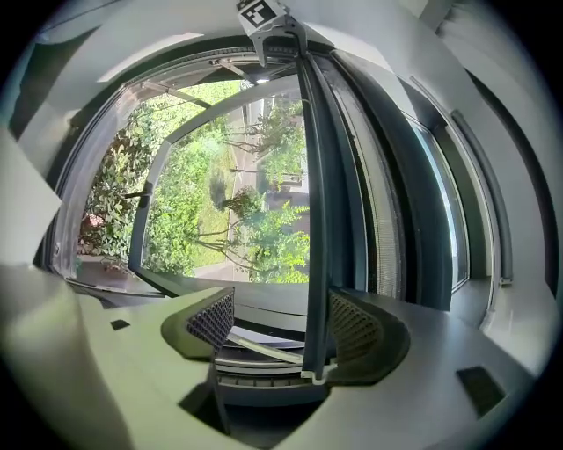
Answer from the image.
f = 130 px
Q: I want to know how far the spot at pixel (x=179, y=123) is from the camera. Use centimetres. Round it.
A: Looks like 67 cm.
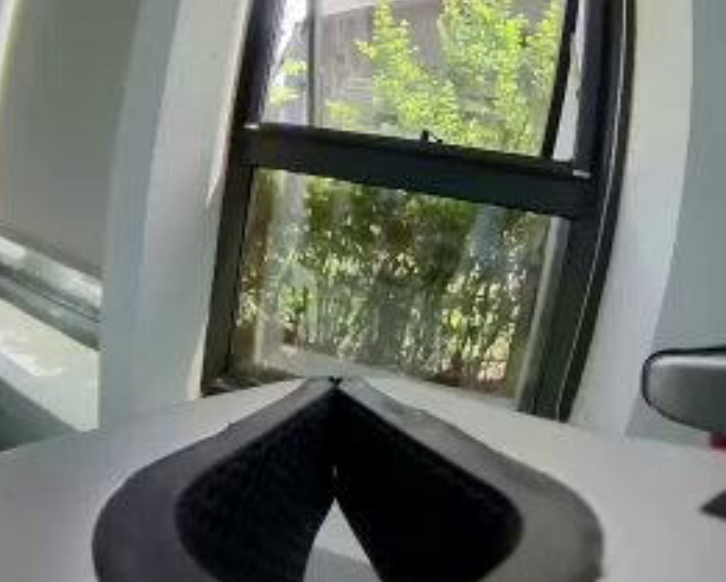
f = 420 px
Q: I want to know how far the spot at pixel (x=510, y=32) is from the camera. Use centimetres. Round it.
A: Looks like 78 cm.
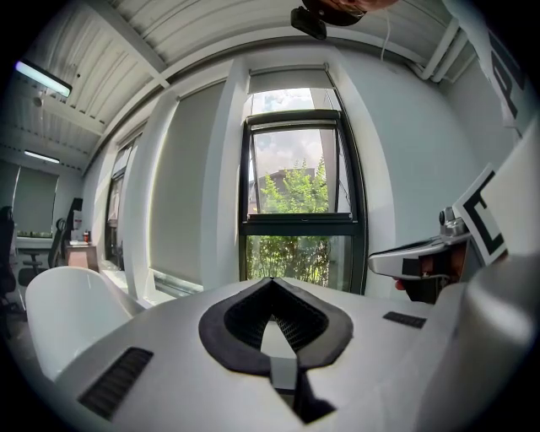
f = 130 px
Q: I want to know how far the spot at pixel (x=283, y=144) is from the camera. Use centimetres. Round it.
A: Looks like 94 cm.
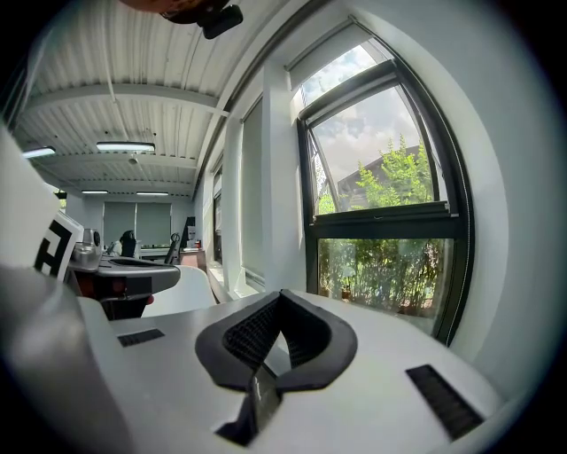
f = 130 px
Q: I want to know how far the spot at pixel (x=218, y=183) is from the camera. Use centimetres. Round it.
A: Looks like 259 cm.
